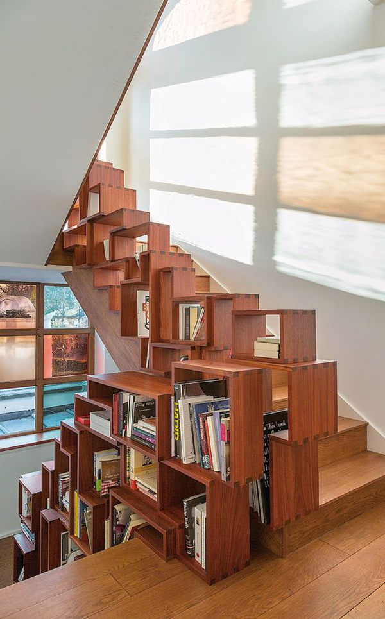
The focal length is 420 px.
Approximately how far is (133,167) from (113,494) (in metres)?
3.15

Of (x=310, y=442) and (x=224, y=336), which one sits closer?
(x=310, y=442)

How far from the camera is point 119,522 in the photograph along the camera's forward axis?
6.62ft

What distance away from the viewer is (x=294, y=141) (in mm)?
2742

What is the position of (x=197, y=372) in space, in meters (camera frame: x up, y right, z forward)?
(-0.27, 0.02, 1.84)

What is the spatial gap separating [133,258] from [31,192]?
693 mm

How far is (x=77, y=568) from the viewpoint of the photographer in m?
1.67

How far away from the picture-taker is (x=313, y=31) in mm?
2631

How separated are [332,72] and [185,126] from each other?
138 centimetres

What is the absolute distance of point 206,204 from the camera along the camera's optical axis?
133 inches

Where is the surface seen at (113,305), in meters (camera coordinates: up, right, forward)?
(0.02, -0.51, 2.71)

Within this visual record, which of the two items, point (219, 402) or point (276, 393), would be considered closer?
point (219, 402)

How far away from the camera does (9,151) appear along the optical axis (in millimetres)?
2158

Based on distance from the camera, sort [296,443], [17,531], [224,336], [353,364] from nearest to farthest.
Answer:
[296,443], [224,336], [353,364], [17,531]

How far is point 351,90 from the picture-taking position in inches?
95.4

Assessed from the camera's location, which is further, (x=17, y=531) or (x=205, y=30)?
(x=17, y=531)

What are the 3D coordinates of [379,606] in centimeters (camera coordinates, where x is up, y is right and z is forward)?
(-98, 61, 138)

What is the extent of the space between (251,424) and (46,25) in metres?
1.79

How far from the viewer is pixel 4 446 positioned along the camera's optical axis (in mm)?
4062

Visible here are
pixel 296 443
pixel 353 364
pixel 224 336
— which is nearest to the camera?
pixel 296 443

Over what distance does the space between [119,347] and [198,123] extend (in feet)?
6.51

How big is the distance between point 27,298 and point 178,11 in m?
3.06

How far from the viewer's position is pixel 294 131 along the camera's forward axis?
8.98ft
